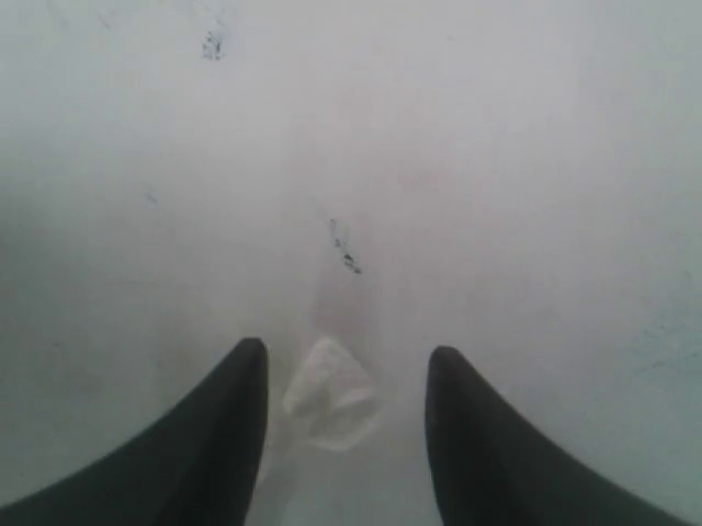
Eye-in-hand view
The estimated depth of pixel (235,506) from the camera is 94 mm.
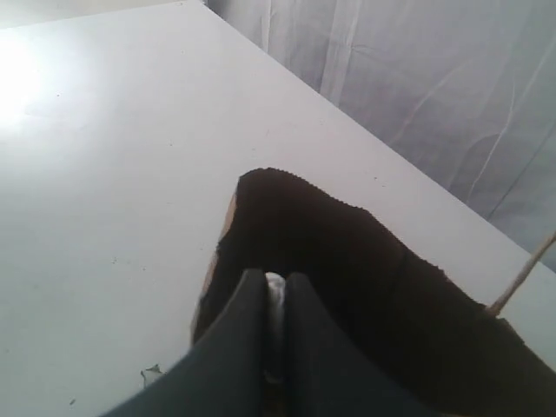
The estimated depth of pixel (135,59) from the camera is 821 mm.
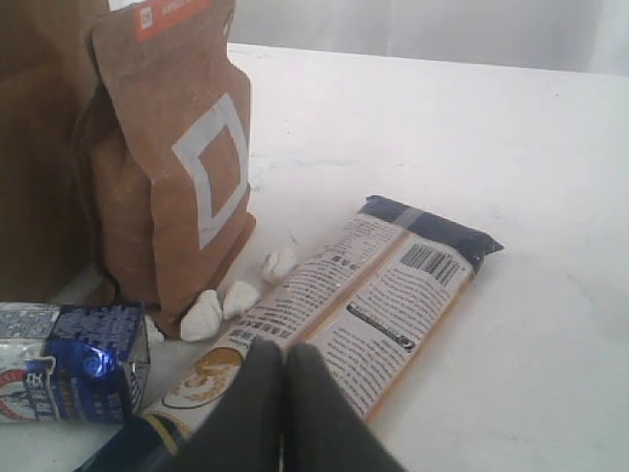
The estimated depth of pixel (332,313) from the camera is 332 mm.
